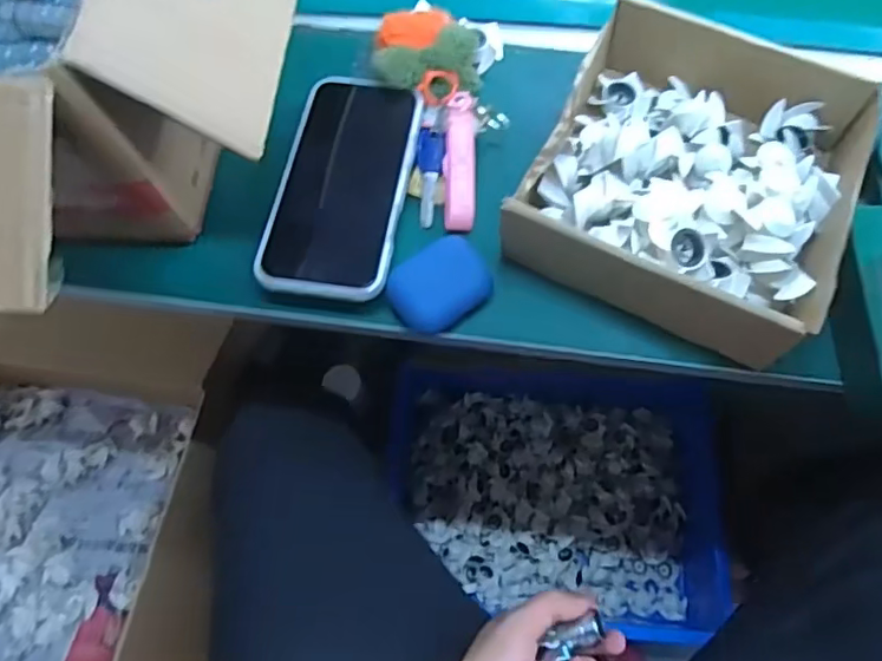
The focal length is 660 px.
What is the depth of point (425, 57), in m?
0.47
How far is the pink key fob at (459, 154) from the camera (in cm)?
46.9
